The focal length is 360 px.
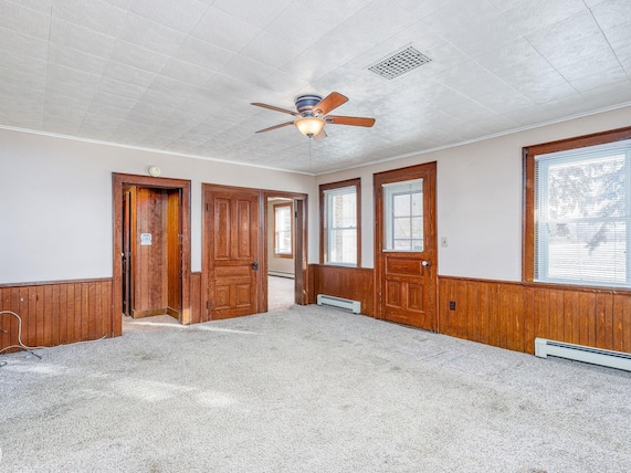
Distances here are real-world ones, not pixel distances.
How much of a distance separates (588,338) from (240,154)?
4.87m

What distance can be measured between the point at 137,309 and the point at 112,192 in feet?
7.00

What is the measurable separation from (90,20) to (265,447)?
9.11 feet

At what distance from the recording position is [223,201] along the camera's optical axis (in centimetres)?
590

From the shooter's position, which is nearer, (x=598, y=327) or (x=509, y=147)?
(x=598, y=327)

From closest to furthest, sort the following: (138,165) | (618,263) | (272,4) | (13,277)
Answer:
(272,4) → (618,263) → (13,277) → (138,165)

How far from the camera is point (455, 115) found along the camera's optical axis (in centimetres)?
373

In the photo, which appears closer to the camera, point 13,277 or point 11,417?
point 11,417

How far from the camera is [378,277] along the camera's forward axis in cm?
592

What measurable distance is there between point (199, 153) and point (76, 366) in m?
3.14

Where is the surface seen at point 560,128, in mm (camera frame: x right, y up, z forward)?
(2656, 1167, 3880)

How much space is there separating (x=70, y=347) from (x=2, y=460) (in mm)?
2481

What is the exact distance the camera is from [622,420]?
257cm

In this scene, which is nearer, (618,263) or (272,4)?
(272,4)

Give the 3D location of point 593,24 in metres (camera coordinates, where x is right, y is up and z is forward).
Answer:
(1.68, 1.27, 2.16)

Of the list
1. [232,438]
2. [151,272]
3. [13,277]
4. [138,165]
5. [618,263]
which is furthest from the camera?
[151,272]

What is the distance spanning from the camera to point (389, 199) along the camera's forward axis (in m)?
5.83

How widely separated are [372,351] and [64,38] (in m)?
3.92

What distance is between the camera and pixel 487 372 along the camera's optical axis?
3522 mm

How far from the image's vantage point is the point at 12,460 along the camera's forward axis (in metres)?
2.11

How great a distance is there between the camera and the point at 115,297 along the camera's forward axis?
4.84 m

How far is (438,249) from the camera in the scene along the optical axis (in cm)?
505

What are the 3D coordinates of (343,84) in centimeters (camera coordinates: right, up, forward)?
(23, 124, 294)
